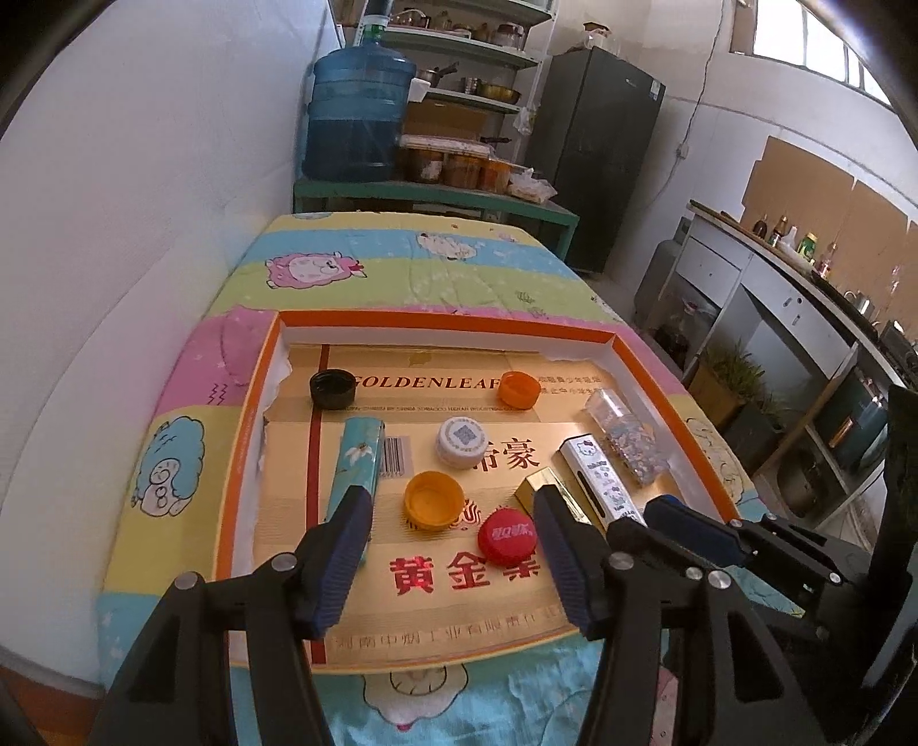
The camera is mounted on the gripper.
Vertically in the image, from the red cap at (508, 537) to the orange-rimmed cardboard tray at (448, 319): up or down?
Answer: Up
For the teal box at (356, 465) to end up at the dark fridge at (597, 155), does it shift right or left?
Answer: Right
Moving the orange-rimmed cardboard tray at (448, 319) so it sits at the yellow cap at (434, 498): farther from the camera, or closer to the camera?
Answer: Closer
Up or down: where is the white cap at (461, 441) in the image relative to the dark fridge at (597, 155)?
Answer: Down
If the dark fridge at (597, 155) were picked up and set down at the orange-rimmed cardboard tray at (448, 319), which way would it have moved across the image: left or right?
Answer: Left
